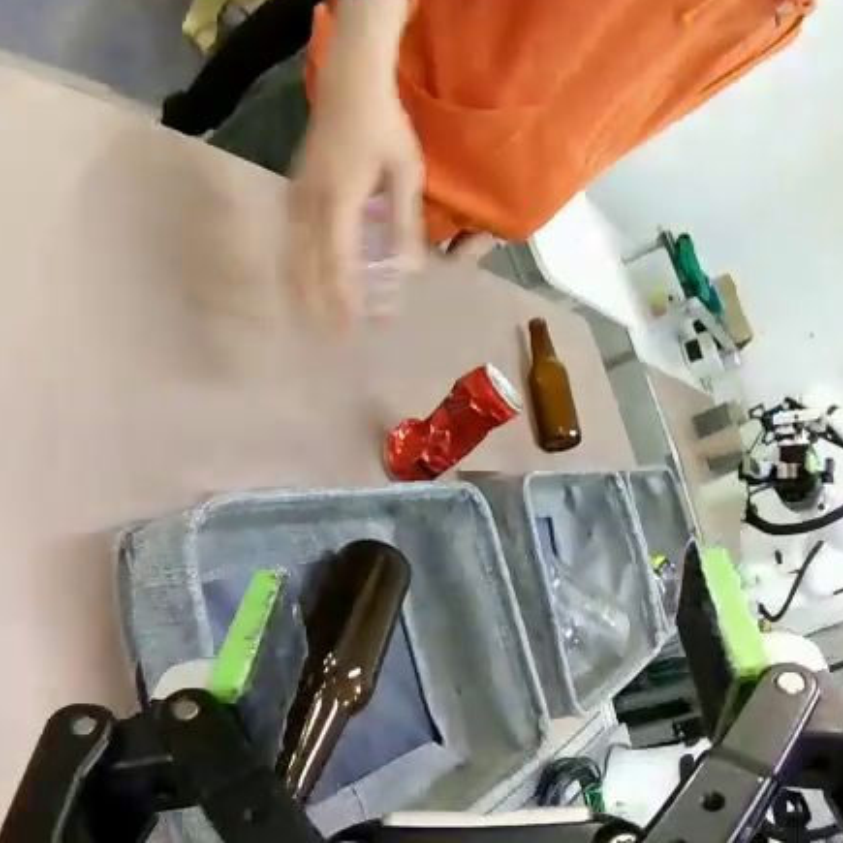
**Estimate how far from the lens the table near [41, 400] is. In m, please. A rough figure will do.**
approx. 0.37 meters

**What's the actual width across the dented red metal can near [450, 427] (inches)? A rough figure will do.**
approx. 2 inches

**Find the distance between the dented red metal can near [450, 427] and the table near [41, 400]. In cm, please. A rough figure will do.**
approx. 32 centimeters

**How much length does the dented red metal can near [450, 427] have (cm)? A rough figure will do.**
approx. 13 centimeters

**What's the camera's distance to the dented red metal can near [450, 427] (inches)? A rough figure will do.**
approx. 23 inches

